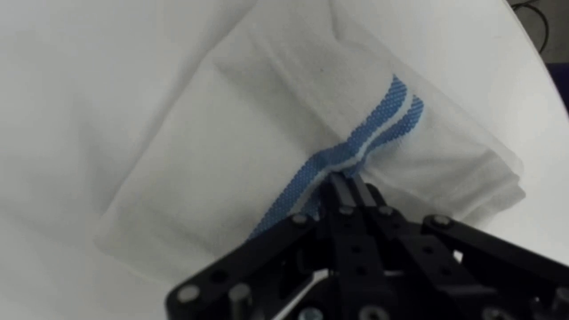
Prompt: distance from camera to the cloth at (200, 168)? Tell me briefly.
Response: It's roughly 165mm from the lens.

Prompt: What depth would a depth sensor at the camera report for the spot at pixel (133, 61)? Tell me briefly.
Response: I'd estimate 144mm.

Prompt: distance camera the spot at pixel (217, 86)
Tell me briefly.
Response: I'd estimate 154mm.

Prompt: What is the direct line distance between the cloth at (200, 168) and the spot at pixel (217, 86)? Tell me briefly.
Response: It comes to 42mm.

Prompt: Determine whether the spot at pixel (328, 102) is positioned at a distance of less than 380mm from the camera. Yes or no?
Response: yes

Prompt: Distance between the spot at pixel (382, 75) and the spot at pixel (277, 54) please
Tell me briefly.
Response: I'd say 51mm.

